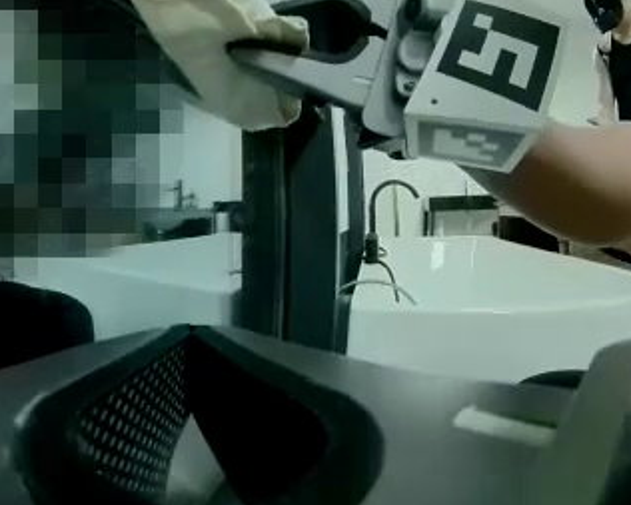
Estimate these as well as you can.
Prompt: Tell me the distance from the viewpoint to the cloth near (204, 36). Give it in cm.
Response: 14.8 cm

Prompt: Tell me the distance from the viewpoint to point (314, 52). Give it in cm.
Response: 17.3 cm

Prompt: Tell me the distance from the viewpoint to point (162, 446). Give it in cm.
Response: 9.2 cm

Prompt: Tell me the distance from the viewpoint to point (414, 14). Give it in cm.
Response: 14.7 cm

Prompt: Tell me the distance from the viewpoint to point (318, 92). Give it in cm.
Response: 17.2 cm

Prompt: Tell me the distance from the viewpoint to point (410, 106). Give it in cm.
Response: 14.0 cm

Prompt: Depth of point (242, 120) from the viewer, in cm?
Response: 23.8 cm

